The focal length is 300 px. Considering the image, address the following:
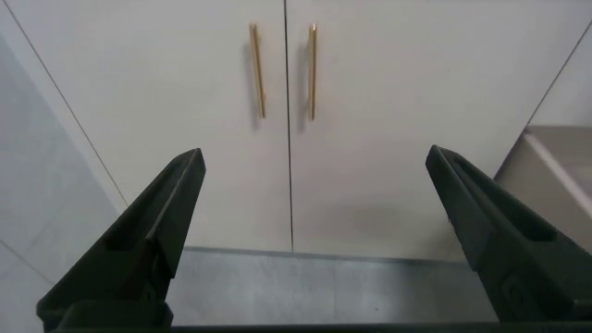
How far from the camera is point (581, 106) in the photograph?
46.4cm

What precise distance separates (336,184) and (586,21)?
0.432 m

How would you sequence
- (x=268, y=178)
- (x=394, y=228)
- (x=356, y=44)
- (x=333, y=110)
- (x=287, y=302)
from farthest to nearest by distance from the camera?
(x=287, y=302), (x=394, y=228), (x=268, y=178), (x=333, y=110), (x=356, y=44)

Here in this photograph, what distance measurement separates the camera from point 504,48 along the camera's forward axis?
0.408 m

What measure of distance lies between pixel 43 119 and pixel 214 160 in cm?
29.8

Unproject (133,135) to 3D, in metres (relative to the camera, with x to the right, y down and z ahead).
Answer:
(-0.299, -0.063, 0.559)

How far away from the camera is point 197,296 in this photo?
2.700ft

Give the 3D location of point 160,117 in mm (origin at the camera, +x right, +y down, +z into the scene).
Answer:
(-235, -91, 527)

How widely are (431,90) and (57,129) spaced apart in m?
0.654

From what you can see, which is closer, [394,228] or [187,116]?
[187,116]

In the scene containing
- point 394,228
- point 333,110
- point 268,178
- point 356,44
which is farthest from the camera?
point 394,228

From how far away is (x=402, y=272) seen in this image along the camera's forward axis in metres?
0.866

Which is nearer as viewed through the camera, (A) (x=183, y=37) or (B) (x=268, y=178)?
(A) (x=183, y=37)

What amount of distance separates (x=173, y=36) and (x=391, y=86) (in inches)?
12.90

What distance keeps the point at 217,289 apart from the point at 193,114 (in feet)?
1.761

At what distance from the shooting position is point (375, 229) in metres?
0.711

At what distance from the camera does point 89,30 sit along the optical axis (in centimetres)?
43.0

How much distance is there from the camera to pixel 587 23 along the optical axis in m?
0.383

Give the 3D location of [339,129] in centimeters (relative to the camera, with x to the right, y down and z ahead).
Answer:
(7.7, -6.8, 51.9)

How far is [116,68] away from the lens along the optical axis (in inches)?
18.42

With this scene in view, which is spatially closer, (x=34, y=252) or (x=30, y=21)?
(x=30, y=21)

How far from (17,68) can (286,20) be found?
1.434 ft

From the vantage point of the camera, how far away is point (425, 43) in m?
0.410
